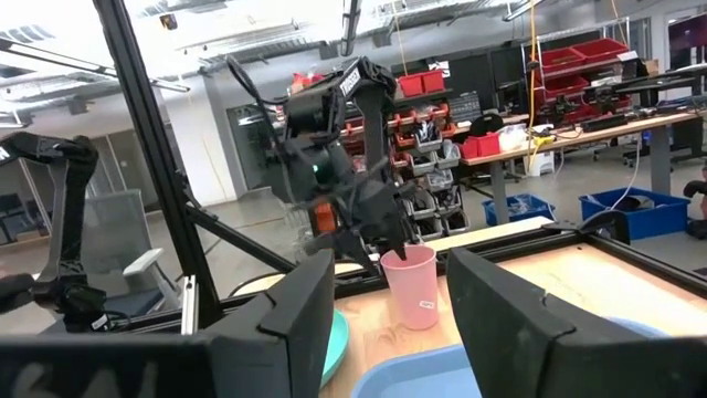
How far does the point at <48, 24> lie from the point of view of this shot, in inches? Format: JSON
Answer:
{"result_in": 126.7}
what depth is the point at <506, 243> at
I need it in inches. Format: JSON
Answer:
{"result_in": 27.0}
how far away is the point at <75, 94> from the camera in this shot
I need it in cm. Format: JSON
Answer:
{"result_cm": 431.7}
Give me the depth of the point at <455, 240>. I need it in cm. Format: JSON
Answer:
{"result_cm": 77.2}
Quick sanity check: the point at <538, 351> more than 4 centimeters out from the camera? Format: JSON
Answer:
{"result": true}
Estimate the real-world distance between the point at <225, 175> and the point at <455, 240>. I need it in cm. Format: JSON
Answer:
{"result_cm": 454.0}
